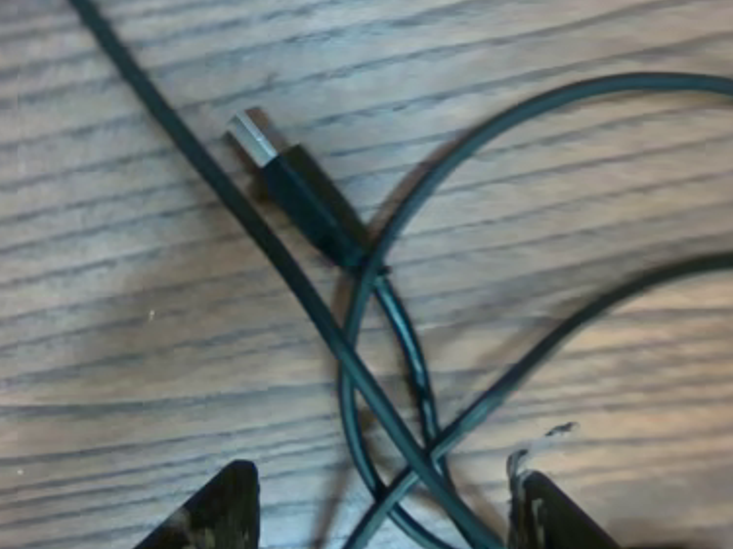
(1) From this vantage point, how far off is point column 155, row 92?
Solution: 14.4 centimetres
(2) Depth of point column 429, row 215 from the viewer?
Solution: 15.7 centimetres
(3) Looking at this photo, what's the depth of point column 425, row 159?
Solution: 15.5 centimetres
(4) Find the depth of point column 591, row 168.
Solution: 16.2 centimetres
(5) How much distance separates the camera from point column 339, row 186?
Solution: 15.3 centimetres
(6) Could you work out the distance between point column 4, row 460 and point column 339, row 186?
Solution: 10.1 centimetres
(7) i need the depth for point column 4, row 460
Solution: 15.0 centimetres
